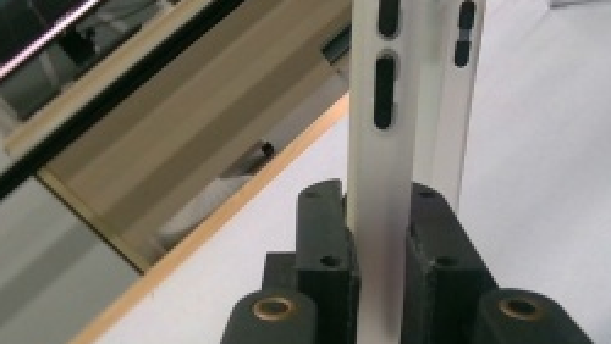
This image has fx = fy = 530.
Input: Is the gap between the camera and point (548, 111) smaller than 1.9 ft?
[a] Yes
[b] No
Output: a
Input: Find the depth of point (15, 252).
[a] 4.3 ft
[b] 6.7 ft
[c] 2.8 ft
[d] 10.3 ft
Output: a
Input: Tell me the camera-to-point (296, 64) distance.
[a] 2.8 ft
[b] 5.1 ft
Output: b
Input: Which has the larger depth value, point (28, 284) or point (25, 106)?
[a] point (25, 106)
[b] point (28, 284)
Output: a
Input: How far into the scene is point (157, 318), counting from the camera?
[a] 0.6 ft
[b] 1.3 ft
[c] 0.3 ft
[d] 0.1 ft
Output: b
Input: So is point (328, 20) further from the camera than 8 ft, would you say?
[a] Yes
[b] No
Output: b
